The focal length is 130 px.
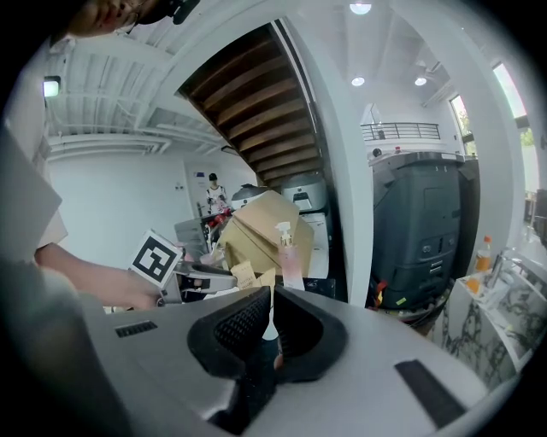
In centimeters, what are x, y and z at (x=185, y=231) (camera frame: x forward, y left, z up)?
(104.9, 82.5, -10.6)

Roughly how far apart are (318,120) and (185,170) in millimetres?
2726

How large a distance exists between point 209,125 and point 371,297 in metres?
3.312

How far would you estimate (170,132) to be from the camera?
152.5cm

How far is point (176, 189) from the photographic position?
218.0cm

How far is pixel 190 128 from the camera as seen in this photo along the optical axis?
1.736m

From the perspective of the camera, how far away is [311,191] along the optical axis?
1.386 meters

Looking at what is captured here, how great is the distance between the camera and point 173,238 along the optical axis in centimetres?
208.8

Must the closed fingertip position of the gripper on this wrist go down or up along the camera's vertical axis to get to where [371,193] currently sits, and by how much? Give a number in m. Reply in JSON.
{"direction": "up", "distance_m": 0.178}

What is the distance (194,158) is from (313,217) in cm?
295.6

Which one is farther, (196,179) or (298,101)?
(196,179)

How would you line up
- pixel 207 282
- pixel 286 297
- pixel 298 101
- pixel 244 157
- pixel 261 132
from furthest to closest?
pixel 244 157
pixel 261 132
pixel 298 101
pixel 207 282
pixel 286 297

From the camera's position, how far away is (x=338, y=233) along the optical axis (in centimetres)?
170.1

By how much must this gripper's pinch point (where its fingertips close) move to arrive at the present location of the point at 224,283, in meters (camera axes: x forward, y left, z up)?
(0.125, 0.093, -0.074)

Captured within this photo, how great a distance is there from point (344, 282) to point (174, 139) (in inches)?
130.75

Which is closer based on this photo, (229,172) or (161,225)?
(161,225)

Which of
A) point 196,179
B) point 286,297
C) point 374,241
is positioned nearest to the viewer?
point 286,297

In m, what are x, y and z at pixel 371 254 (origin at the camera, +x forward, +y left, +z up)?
(0.557, -0.496, -0.177)

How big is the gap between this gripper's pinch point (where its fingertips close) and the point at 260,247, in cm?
44.6

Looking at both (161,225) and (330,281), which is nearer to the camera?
(330,281)

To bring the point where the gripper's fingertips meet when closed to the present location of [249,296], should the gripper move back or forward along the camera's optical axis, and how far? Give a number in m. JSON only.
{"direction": "back", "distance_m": 0.018}

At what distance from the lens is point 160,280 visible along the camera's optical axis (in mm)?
144

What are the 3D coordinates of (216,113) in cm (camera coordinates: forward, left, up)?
(141.1, 81.2, 151.3)

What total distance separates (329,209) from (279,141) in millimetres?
1360

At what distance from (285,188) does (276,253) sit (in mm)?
1111

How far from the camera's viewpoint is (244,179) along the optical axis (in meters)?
3.768

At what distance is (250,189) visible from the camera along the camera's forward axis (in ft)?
5.323
